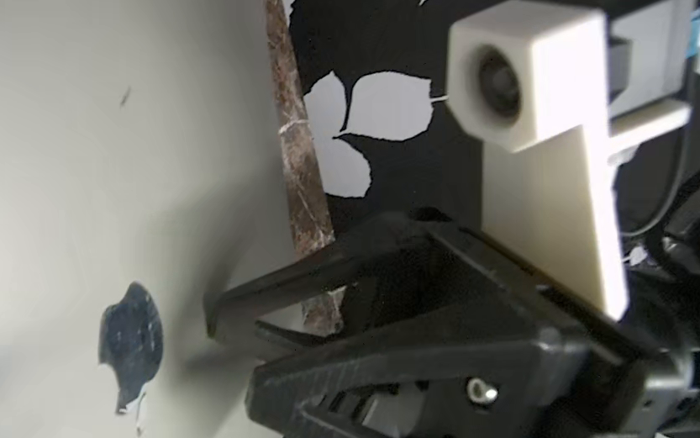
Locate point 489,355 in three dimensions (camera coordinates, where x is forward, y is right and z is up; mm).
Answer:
(166, 33, -33)

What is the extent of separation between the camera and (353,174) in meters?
0.705

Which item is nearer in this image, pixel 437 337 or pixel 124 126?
pixel 124 126

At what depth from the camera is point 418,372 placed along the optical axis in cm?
16.5

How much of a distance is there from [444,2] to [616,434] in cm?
54.8

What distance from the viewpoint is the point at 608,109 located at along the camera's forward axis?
0.176 metres

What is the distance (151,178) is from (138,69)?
0.030m

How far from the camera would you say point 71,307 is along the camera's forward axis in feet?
0.392

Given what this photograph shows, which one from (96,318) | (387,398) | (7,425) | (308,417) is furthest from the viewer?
(387,398)

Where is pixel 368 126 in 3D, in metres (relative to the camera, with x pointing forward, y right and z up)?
(0.692, 0.013, 0.098)

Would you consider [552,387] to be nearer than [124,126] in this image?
No

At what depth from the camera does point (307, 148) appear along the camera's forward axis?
0.598 meters

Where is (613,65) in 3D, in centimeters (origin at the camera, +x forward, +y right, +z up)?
(16.8, 6.0, 3.5)

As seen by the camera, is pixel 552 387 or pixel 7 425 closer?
pixel 7 425

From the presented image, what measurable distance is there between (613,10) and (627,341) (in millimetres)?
79

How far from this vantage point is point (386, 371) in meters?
0.163

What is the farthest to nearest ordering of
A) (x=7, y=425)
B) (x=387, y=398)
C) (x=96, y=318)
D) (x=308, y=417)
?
(x=387, y=398) → (x=308, y=417) → (x=96, y=318) → (x=7, y=425)

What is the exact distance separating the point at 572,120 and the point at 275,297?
9.2 centimetres

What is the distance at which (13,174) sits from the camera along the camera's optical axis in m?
0.101

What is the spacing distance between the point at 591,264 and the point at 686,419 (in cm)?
8.3

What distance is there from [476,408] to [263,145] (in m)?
0.145

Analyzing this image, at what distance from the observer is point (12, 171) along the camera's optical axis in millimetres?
100

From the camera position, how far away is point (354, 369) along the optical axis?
0.160m
